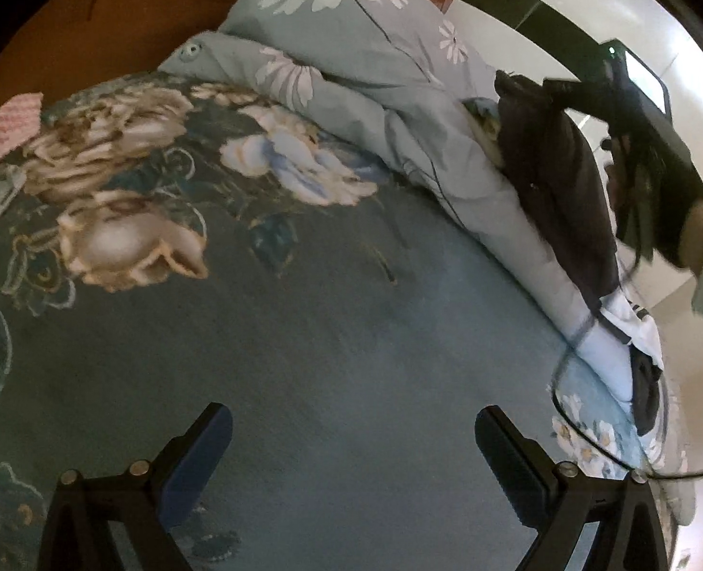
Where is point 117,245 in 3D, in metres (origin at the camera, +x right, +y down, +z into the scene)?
(-0.147, -0.031, 0.143)

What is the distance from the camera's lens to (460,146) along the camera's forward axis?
0.933 ft

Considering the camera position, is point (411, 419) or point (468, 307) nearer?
point (411, 419)

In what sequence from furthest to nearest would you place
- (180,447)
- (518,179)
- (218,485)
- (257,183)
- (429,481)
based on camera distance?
(518,179) → (257,183) → (429,481) → (218,485) → (180,447)

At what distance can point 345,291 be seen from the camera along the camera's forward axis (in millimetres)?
198

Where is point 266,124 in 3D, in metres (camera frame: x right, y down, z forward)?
(-0.094, -0.183, 0.285)

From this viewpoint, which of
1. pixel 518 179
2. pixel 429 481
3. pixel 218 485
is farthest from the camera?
pixel 518 179

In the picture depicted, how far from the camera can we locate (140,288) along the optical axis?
13.6cm

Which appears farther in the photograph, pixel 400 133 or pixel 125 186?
pixel 400 133

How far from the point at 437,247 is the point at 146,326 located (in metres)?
0.254

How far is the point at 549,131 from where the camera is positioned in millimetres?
242

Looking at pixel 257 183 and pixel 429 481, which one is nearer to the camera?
pixel 429 481

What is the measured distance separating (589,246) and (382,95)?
312 mm

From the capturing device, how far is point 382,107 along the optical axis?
0.304 m

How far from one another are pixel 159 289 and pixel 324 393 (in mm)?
111

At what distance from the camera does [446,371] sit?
0.196 metres

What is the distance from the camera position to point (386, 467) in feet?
0.446

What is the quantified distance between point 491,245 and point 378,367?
0.219 m

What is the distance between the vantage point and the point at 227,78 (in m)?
0.304

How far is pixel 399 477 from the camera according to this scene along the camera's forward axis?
13.5 cm

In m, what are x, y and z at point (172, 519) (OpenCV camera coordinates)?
(-0.048, 0.059, 0.048)

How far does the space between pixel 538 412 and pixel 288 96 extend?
17.46 inches

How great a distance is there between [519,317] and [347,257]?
8.05 inches
